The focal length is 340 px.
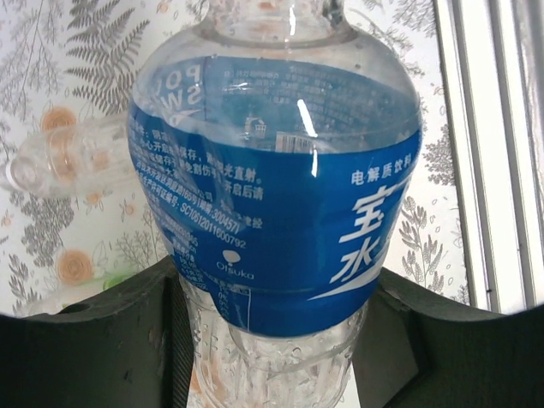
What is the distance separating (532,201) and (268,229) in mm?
322

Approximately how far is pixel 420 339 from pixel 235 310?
0.038 meters

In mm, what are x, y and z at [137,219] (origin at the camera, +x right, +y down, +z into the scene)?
(-134, 16, 332)

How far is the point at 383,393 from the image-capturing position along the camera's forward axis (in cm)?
8.5

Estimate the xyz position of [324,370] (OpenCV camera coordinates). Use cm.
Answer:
(1.4, 4.5, 9.1)

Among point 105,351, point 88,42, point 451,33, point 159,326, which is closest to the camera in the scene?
point 105,351

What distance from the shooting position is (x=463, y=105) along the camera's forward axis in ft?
0.959

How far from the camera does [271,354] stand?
82 mm

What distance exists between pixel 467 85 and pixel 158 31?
28.9cm

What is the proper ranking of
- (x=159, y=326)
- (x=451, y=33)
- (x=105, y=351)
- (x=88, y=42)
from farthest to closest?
(x=88, y=42) → (x=451, y=33) → (x=159, y=326) → (x=105, y=351)

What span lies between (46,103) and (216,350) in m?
0.355

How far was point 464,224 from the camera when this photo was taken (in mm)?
298

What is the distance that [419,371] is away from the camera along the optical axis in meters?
0.063

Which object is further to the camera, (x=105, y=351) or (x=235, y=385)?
(x=235, y=385)

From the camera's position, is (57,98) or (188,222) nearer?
(188,222)

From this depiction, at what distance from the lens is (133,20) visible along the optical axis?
0.322 metres

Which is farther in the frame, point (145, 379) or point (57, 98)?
point (57, 98)

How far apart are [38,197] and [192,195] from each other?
14.17 inches

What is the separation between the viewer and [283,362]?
0.083 meters

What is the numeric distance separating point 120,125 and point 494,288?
0.382 m

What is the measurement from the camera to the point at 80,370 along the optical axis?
5.8cm

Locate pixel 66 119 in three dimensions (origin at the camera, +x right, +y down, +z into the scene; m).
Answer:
(-0.209, -0.086, 0.336)

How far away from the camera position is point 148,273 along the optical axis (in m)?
0.104
